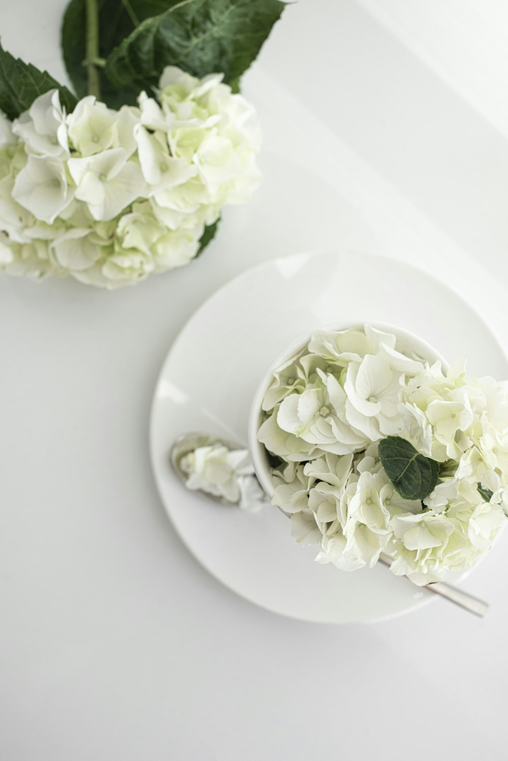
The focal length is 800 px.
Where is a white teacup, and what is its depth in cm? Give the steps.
Location: (291, 352)
Edge pixels: (247, 435), (402, 328)
Apparent size = sqrt((402 - 247)**2 + (435 - 328)**2) = 188 px
Actual size ~ 6.6 cm
Distance from the camera = focal length * actual size / apparent size = 800 * 6.6 / 188 = 28.1 cm
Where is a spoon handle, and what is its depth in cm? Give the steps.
Location: (453, 595)
Edge pixels: (379, 559), (486, 611)
Apparent size = sqrt((486 - 379)**2 + (611 - 559)**2) = 119 px
Actual size ~ 5.2 cm
Distance from the camera = focal length * actual size / apparent size = 800 * 5.2 / 119 = 35.0 cm
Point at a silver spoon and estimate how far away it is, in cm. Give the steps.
Location: (208, 440)
Edge pixels: (174, 444), (484, 613)
Apparent size = sqrt((484 - 174)**2 + (613 - 444)**2) = 353 px
Actual size ~ 15.5 cm
Distance from the camera = focal length * actual size / apparent size = 800 * 15.5 / 353 = 35.1 cm
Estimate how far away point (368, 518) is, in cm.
24.3
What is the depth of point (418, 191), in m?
0.39
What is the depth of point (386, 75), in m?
0.39
